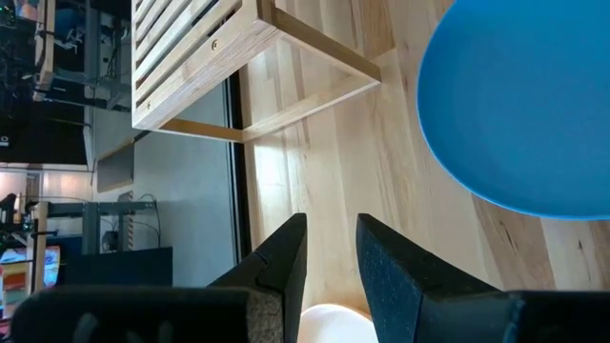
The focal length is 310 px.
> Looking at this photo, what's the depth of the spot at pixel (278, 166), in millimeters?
439 mm
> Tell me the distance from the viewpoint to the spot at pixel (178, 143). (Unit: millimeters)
2683 mm
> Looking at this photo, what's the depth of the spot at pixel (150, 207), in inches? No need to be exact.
118 in
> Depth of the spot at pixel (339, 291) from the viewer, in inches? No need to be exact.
14 in
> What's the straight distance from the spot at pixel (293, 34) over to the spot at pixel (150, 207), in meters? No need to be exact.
3.18 m
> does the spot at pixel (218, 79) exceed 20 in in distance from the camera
no
